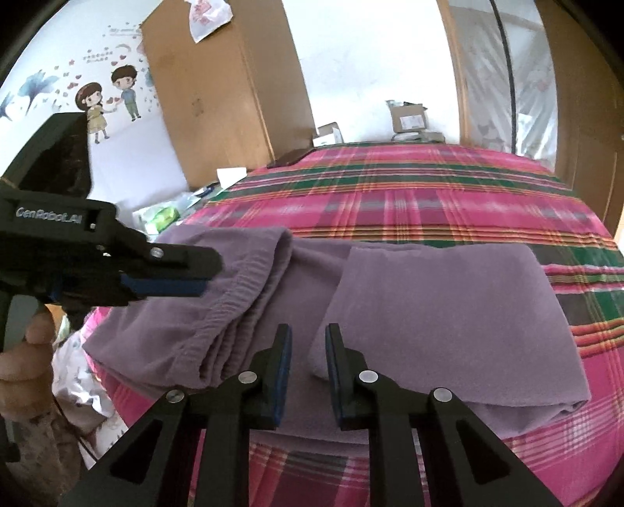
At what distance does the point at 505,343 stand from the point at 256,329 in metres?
0.174

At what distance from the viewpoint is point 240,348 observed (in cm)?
15.5

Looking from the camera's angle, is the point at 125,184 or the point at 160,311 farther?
the point at 125,184

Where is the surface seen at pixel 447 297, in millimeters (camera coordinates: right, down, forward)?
(96, 21, 149)

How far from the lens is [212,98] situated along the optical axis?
98.8 centimetres

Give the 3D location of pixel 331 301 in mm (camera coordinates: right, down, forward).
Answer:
(15, 24, 167)

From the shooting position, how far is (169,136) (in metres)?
1.294

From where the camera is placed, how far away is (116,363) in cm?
16.1

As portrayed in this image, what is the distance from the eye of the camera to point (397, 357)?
0.420 ft

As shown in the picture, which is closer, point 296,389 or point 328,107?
point 296,389

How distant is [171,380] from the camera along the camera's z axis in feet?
0.443

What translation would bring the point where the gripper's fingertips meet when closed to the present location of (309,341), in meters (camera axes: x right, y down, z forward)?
(-0.002, 0.013, 0.030)

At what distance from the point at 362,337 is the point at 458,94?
1.516 metres

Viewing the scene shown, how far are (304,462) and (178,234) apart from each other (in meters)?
0.289

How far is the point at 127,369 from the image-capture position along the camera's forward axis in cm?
15.2

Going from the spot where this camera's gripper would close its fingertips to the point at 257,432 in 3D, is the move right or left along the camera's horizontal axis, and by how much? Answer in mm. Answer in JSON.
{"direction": "left", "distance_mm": 33}

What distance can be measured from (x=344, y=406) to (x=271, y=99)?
135.5 cm

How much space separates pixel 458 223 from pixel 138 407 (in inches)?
14.54

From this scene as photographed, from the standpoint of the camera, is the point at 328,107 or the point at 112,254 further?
the point at 328,107

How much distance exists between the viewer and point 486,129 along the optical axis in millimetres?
1121

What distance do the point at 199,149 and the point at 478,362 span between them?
1.634m

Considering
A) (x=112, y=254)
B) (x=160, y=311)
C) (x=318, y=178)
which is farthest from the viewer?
(x=318, y=178)

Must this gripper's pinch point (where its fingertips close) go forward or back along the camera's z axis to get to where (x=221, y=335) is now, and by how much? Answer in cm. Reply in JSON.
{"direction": "forward", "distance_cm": 2.2}

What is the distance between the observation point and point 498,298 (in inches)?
5.17

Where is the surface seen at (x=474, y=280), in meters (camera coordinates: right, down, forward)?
(0.121, 0.010, 0.149)

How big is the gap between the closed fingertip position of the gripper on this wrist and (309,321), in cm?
4.2

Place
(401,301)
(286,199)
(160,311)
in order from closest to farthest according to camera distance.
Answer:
(401,301) → (160,311) → (286,199)
